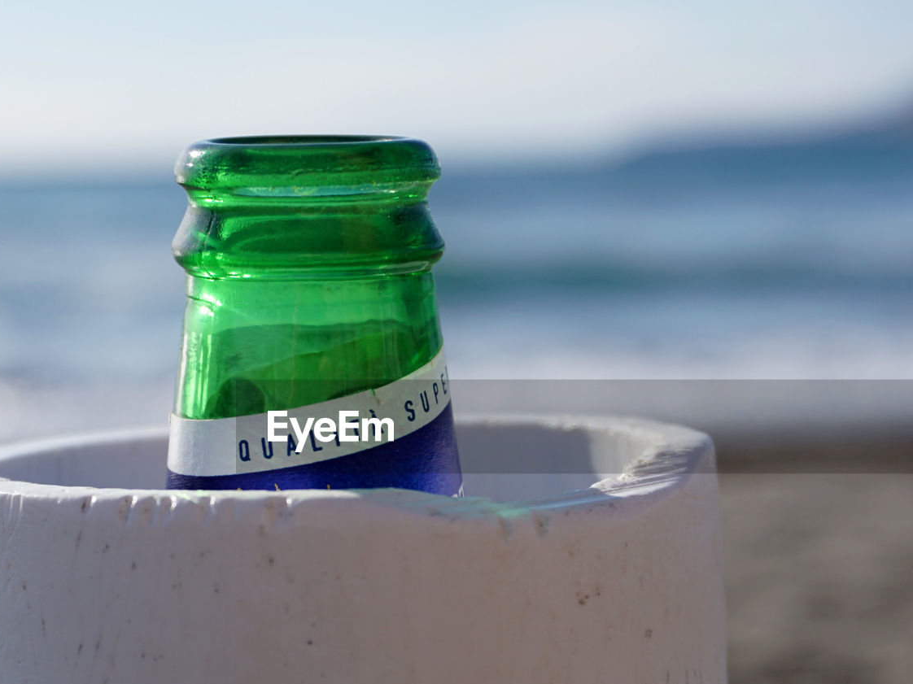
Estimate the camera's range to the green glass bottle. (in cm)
18.6 centimeters
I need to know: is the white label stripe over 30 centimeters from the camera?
No
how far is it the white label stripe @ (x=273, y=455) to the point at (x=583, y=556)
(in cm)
3.6 centimeters
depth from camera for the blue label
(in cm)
18.6 centimeters
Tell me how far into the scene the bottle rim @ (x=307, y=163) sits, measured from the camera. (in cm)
18.2 centimeters
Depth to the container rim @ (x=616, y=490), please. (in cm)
17.6 centimeters
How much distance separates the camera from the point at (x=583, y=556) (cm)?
16.8 centimeters
